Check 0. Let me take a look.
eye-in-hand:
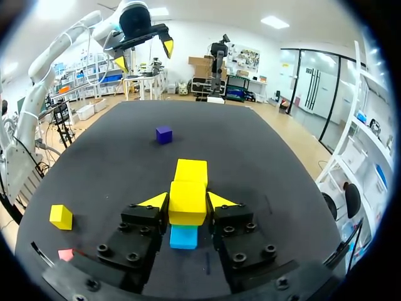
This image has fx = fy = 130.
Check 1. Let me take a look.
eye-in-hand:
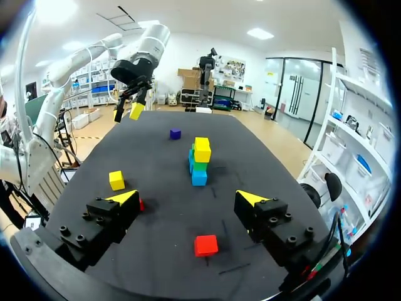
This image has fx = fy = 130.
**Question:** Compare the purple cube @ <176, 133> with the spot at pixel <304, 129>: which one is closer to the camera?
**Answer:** the purple cube @ <176, 133>

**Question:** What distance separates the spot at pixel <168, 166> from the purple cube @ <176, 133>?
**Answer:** 0.17 metres

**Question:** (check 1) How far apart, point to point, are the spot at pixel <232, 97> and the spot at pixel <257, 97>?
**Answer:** 1.10 metres

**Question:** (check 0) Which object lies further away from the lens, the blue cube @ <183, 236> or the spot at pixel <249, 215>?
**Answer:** the blue cube @ <183, 236>

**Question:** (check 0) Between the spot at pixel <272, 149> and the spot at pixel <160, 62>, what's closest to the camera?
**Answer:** the spot at pixel <272, 149>

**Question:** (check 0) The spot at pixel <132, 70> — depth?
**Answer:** 3.31 metres

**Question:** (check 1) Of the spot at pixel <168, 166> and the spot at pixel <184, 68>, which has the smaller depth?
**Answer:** the spot at pixel <168, 166>

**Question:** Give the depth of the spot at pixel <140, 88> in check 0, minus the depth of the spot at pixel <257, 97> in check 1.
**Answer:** -1.87 metres

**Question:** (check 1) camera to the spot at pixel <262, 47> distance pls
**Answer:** 3.18 metres

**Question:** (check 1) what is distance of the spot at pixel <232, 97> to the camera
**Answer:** 4.14 metres

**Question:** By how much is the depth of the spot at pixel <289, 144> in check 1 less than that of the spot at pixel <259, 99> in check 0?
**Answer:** 1.43 metres

